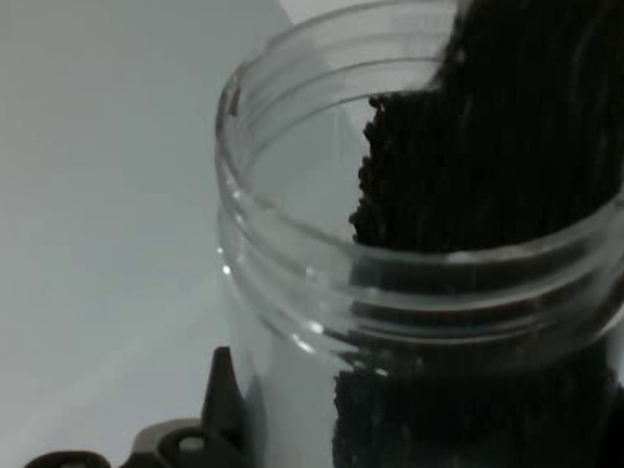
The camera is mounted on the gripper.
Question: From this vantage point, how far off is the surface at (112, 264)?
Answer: 0.917 m

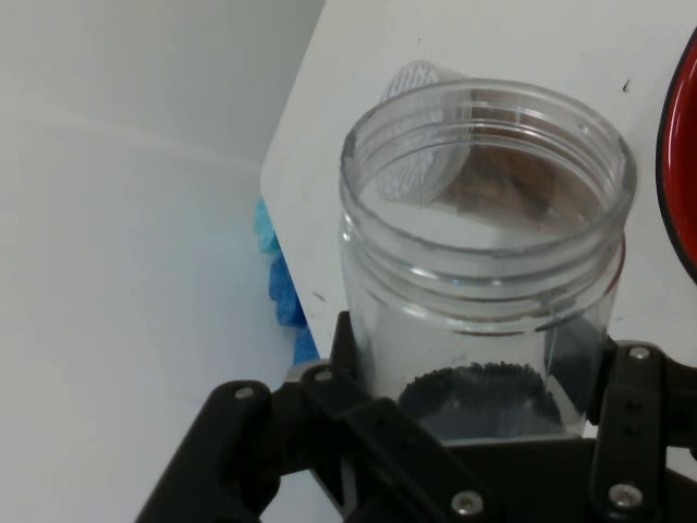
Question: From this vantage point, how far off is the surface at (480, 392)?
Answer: 0.155 m

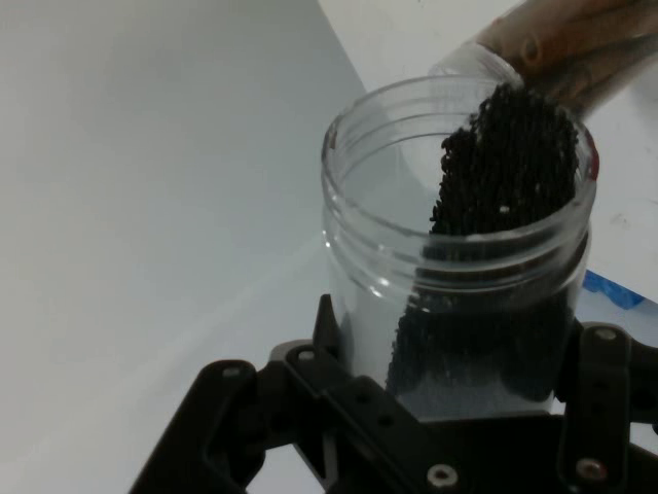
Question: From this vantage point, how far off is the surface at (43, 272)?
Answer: 0.785 m

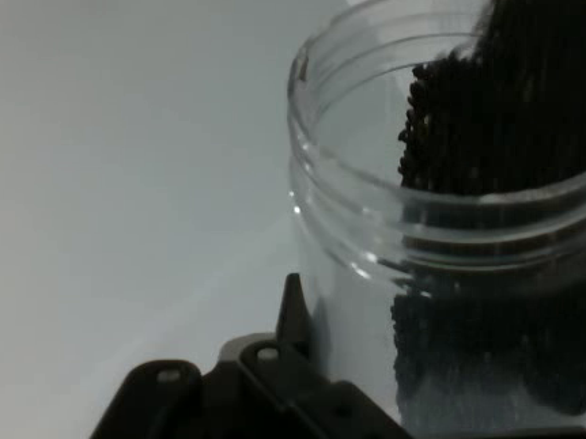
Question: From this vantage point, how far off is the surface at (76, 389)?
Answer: 0.928 m

